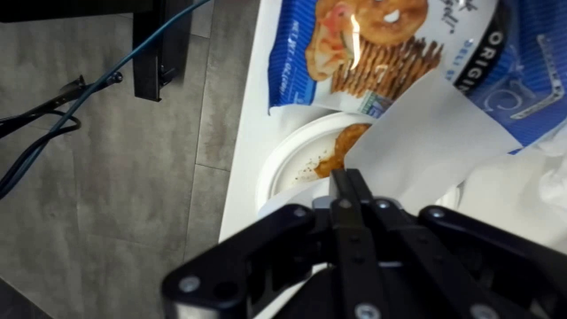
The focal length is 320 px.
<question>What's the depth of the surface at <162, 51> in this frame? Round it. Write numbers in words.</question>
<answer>Ninety-seven centimetres</answer>
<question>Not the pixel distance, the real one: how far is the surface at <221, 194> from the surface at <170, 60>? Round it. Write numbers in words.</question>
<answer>Fifty-five centimetres</answer>
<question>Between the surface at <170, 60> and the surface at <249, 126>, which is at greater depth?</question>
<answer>The surface at <170, 60></answer>
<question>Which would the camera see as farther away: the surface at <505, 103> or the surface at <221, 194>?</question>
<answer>The surface at <221, 194></answer>
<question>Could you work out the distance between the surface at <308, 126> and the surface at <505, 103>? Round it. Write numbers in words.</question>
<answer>Twelve centimetres</answer>
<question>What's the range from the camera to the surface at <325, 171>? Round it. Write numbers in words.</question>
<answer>Twenty-five centimetres</answer>
